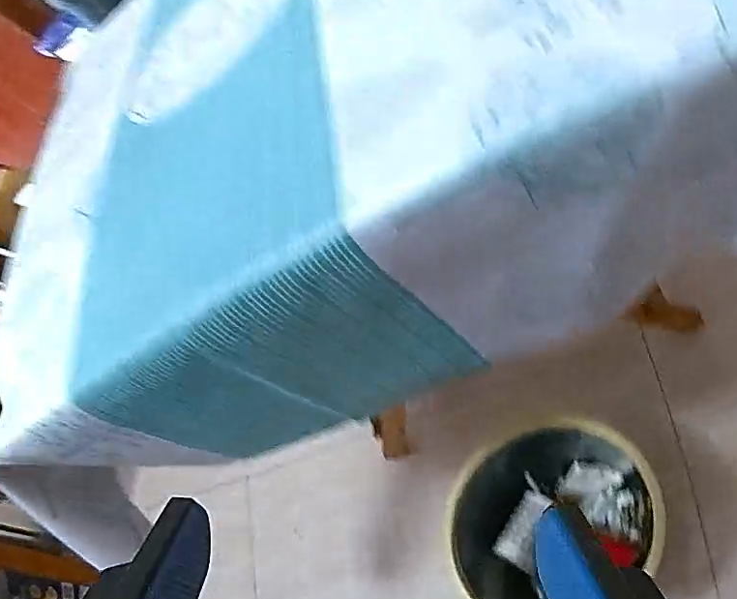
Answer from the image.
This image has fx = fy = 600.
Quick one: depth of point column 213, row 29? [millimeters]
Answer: 503
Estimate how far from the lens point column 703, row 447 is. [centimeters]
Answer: 76.3
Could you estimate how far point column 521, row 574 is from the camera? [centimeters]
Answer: 72.0
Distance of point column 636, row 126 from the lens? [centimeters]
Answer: 27.1
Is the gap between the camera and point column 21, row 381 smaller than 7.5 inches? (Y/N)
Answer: N
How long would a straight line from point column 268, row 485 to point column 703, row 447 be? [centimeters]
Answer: 82.9
